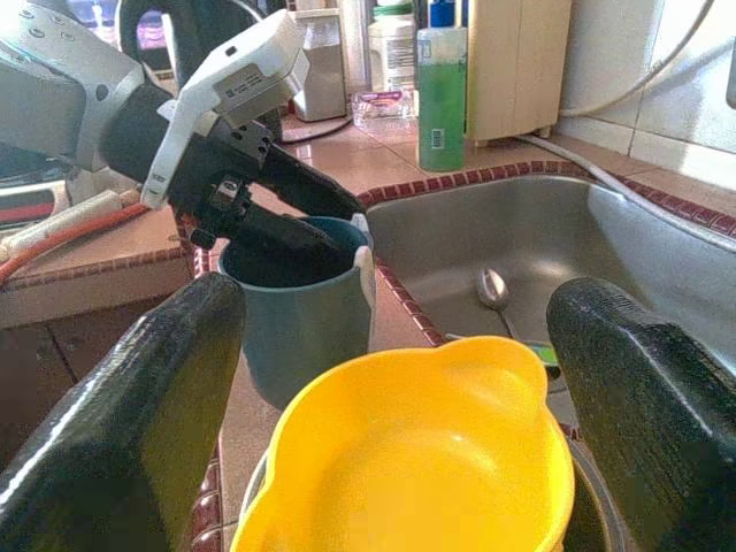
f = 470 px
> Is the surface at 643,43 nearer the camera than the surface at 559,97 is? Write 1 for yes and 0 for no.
1
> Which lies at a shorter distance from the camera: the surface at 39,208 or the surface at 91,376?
the surface at 91,376
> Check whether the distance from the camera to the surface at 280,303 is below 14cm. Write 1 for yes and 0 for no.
0
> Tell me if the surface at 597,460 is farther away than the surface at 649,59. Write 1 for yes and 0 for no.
0
